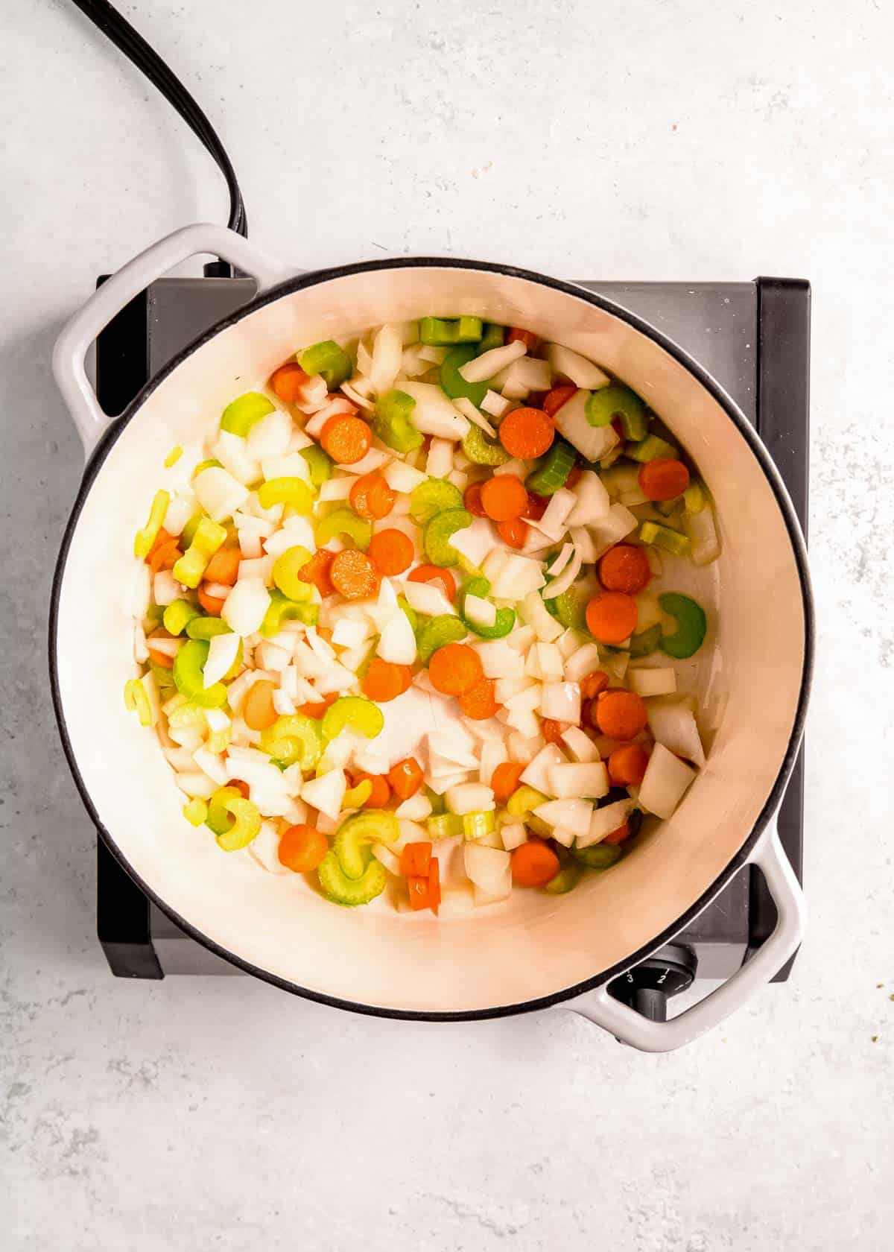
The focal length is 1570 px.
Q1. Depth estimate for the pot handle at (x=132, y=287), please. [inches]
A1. I'd say 22.0 inches.

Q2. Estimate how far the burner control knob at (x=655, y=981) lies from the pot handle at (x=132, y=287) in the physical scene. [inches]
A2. roughly 12.9 inches

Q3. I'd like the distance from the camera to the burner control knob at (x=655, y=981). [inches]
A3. 24.2 inches, roughly.

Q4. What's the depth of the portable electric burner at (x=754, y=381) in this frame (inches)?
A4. I'd estimate 24.5 inches.

